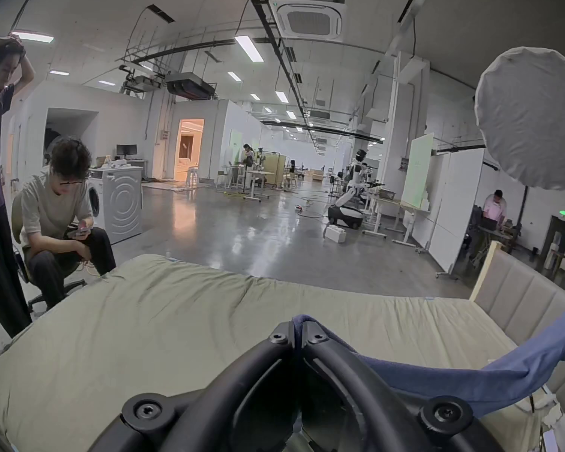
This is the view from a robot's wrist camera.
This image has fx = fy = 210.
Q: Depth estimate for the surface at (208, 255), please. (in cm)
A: 220.0cm
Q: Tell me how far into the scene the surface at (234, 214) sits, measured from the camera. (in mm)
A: 3897mm
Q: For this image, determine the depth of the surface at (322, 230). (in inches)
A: 144.3in
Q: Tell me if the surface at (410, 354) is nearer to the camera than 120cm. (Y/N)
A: Y
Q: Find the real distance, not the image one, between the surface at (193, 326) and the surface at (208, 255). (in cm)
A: 165.2cm
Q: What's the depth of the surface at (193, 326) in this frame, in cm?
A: 62.3cm
